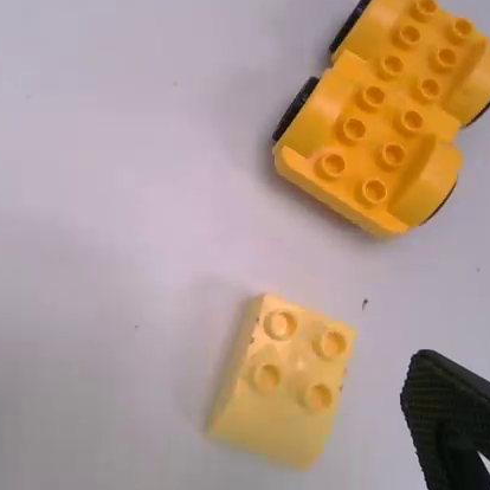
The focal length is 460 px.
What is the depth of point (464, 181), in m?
0.185
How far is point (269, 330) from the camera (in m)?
0.140
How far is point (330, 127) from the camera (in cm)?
15.0
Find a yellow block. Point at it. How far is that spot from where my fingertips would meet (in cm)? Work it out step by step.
Where the fingertips would meet: pixel (185, 379), depth ~ 9.5 cm
Yellow block: pixel (279, 395), depth ~ 13.6 cm
Ahead = object depth - fingertip depth = 13.6 - 9.5 = 4.1 cm
Right of the fingertips ~ 2.8 cm
Down from the fingertips ~ 2.0 cm
Distance = sqrt(ahead**2 + right**2 + down**2) = sqrt(4.1**2 + 2.8**2 + 2.0**2) = 5.4 cm
